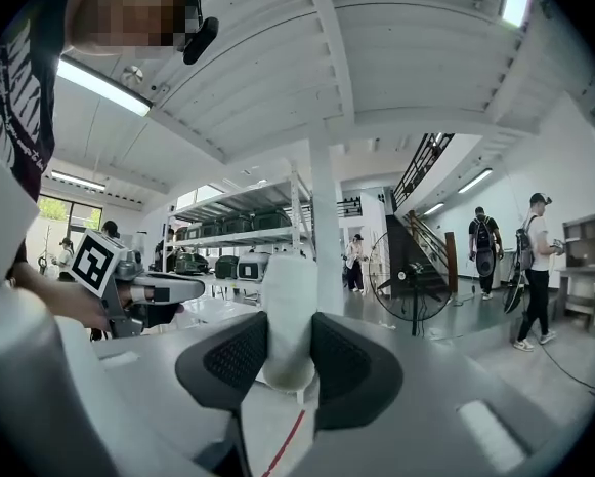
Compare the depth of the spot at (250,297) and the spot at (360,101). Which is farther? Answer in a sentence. The spot at (250,297) is further away.
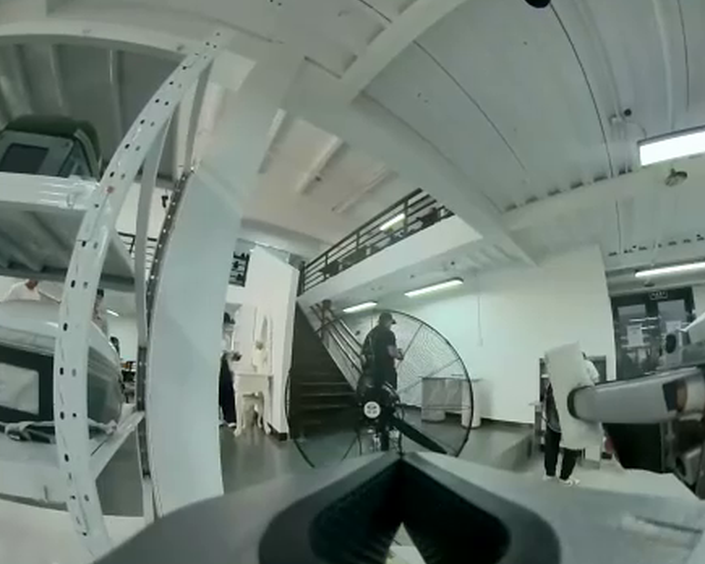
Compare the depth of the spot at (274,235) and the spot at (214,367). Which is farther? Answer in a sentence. The spot at (274,235) is further away.
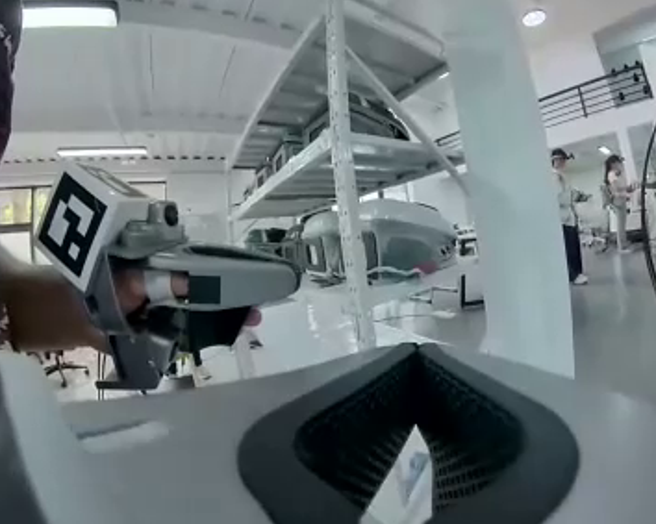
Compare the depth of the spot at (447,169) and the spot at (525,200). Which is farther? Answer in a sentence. The spot at (447,169) is further away.
